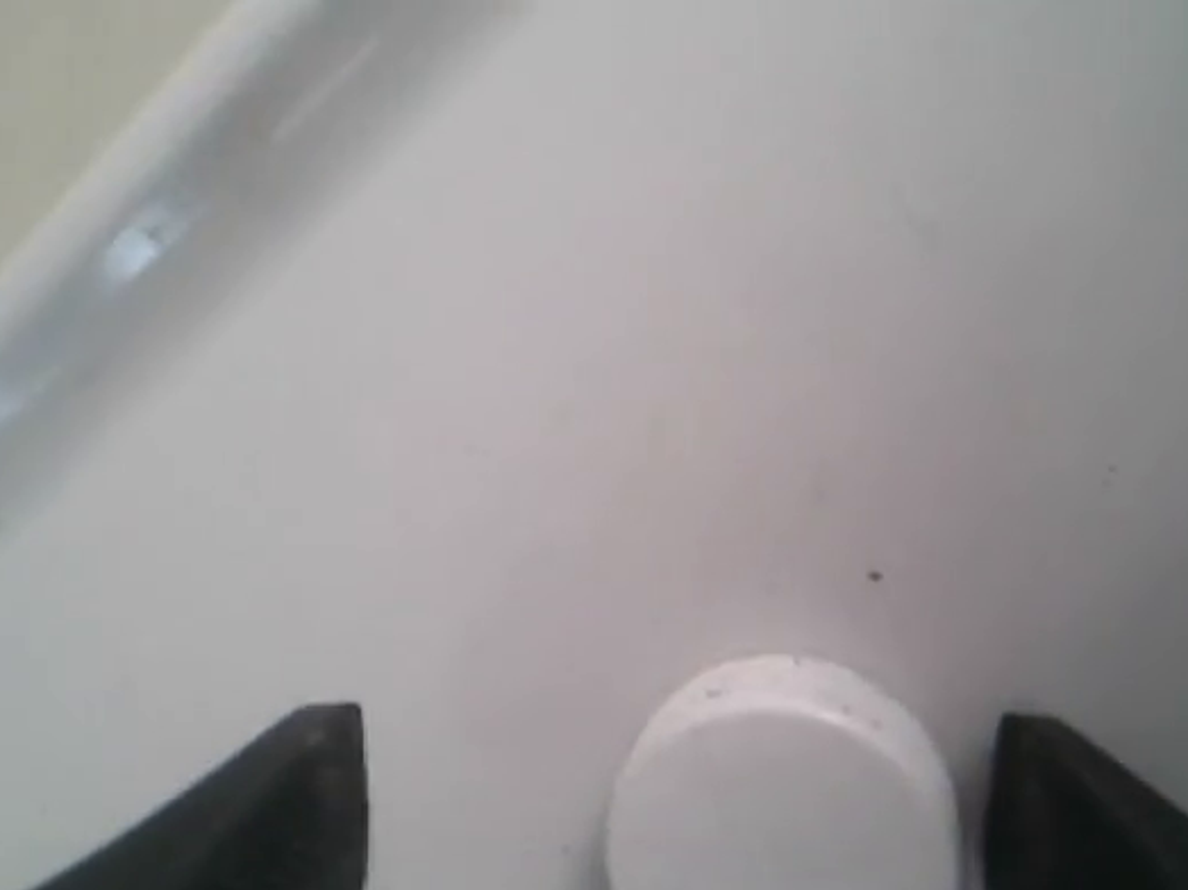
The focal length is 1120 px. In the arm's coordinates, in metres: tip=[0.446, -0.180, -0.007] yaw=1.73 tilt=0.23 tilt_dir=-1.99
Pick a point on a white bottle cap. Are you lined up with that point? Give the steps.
White bottle cap: pixel (780, 847)
Where the gripper would land: (705, 763)
Gap right in the picture ≈ 0.009 m
Gap up in the picture ≈ -0.009 m
Picture right, in the arm's axes = (cos(yaw), sin(yaw)) = (cos(1.73), sin(1.73)) = (-0.159, 0.987)
Picture up, in the arm's axes = (-sin(yaw), cos(yaw)) = (-0.987, -0.159)
Move = gap right × picture right + gap up × picture up = 0.009 × (-0.159, 0.987) + (-0.009) × (-0.987, -0.159) = (0.007, 0.010) m
Goal = tip + move = (0.446, -0.180) + (0.007, 0.010) = (0.453, -0.170) m
Distance to move = √(0.007² + 0.010²) = 0.012 m
Lined up (within 0.02 m)? 0.012 < 0.02, so yes
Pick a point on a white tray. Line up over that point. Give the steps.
White tray: pixel (641, 341)
Where the gripper would land: (705, 763)
Gap right in the picture ≈ -0.011 m
Gap up in the picture ≈ 0.046 m
Picture right, in the arm's axes = (cos(yaw), sin(yaw)) = (cos(1.73), sin(1.73)) = (-0.159, 0.987)
Picture up, in the arm's axes = (-sin(yaw), cos(yaw)) = (-0.987, -0.159)
Move = gap right × picture right + gap up × picture up = -0.011 × (-0.159, 0.987) + 0.046 × (-0.987, -0.159) = (-0.044, -0.018) m
Goal = tip + move = (0.446, -0.180) + (-0.044, -0.018) = (0.402, -0.198) m
Distance to move = √((-0.044)² + (-0.018)²) = 0.048 m
Lined up to begin with (within 0.02 m)? 0.048 ≥ 0.02, so no
